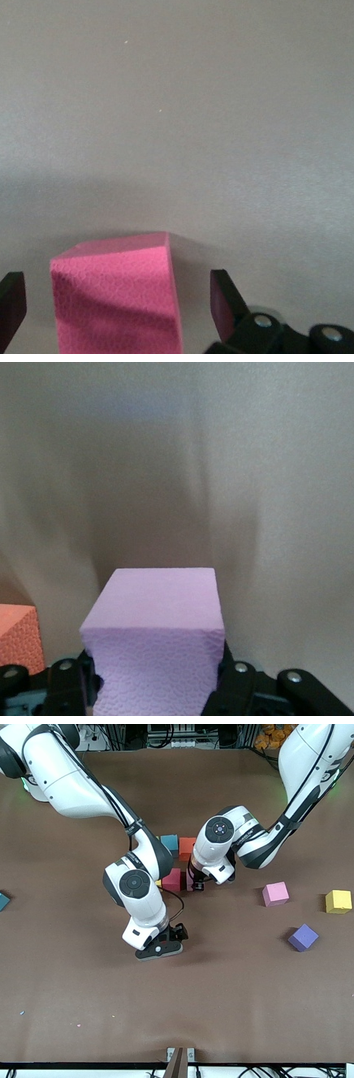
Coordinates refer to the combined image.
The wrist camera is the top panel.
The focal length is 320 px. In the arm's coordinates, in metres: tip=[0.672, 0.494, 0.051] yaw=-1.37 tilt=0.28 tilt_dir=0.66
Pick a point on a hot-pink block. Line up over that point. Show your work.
Hot-pink block: at (117, 306)
Where the gripper would land: (118, 274)
Gap right in the image ≈ 0.001 m
Gap up in the image ≈ -0.015 m
Image right, in the arm's axes = (cos(yaw), sin(yaw)) = (cos(-1.37), sin(-1.37)) = (0.199, -0.980)
Image up, in the arm's axes = (-sin(yaw), cos(yaw)) = (0.980, 0.199)
Move = gap right * image right + gap up * image up = 0.001 * (0.199, -0.980) + (-0.015) * (0.980, 0.199) = (-0.015, -0.004) m
Goal = tip + move = (0.672, 0.494) + (-0.015, -0.004) = (0.657, 0.490) m
Length of the move = sqrt((-0.015)^2 + (-0.004)^2) = 0.016 m
Lined up before moving (within 0.02 m)? 0.016 < 0.02, so yes
